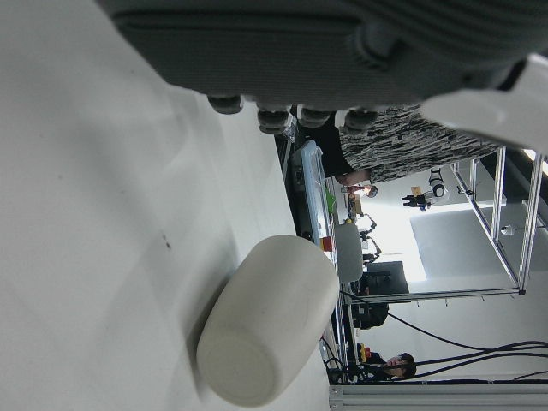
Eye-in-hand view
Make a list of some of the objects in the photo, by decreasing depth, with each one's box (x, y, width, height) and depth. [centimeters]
1. white cup: [197, 235, 142, 172], 22.7 cm
2. black office chair: [98, 0, 450, 134], 8.0 cm

